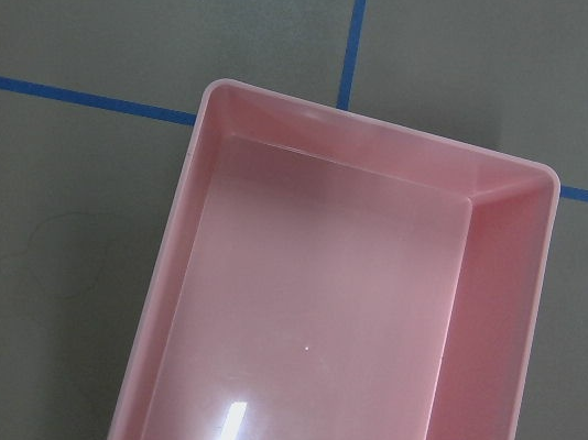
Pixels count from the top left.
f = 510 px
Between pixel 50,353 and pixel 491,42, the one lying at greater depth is pixel 491,42.
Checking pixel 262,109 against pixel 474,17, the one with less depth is pixel 262,109.
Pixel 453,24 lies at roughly 0.456 m from the camera.
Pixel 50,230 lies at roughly 0.403 m from the camera.
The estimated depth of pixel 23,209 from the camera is 0.401 m.
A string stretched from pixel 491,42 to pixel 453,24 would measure 0.038 m.
